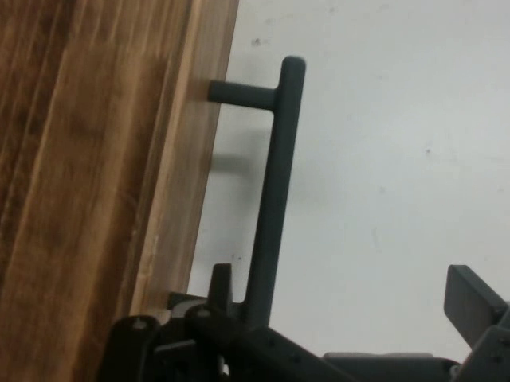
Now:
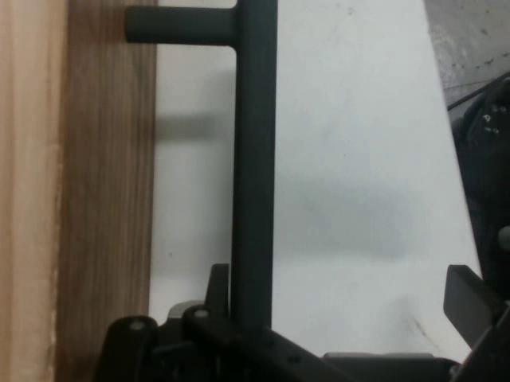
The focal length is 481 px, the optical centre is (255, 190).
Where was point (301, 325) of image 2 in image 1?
out of view
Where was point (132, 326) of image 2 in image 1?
on the gripper
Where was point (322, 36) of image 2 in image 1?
out of view
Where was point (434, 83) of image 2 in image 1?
out of view
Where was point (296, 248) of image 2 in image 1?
out of view
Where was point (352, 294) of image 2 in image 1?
out of view
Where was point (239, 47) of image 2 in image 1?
moved
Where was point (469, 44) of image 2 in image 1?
out of view
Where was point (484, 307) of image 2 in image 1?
on the gripper
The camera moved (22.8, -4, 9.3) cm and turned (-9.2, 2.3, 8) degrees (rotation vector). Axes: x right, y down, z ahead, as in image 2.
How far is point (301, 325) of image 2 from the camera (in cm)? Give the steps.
Same point in image 1: out of view, so can't triangulate
Estimated depth ≈ 24.1 cm
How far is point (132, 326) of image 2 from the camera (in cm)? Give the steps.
Same point in image 1: it moves with the camera, so can't triangulate
Estimated depth ≈ 11.8 cm
